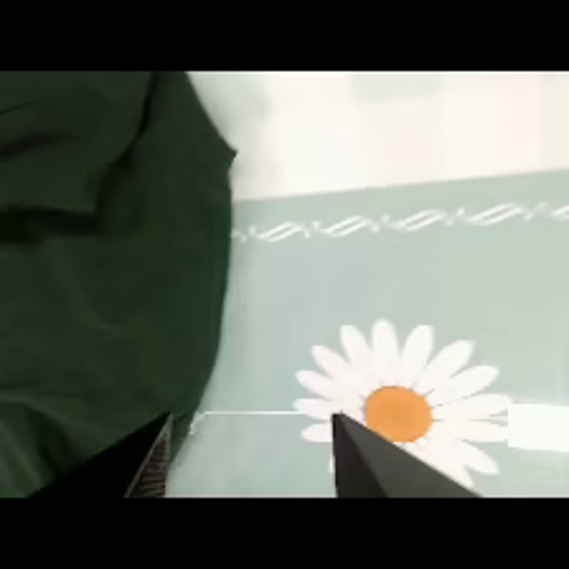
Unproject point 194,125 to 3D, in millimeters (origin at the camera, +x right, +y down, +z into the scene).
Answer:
(-28, -101, 307)

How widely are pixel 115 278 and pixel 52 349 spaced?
0.08 meters

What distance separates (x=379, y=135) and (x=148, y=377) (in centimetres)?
21.1

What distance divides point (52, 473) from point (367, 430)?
0.33m

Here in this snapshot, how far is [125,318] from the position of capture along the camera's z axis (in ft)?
1.23

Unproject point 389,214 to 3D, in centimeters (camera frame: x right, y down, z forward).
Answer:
(7.3, -5.3, 30.0)

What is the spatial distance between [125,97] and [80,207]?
7.2 centimetres

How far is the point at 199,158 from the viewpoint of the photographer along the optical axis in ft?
1.03

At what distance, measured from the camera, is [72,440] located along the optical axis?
425 millimetres

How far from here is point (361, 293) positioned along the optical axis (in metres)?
0.32

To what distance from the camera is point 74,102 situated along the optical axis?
0.32 metres

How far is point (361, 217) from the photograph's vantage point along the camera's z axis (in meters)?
0.30

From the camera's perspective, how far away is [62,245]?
1.189 ft

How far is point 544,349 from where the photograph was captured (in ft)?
1.01

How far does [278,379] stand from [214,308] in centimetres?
6.0

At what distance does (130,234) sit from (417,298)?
6.65 inches

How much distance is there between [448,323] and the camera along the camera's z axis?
31.5cm

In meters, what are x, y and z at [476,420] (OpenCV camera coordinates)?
(0.131, 0.059, 0.333)
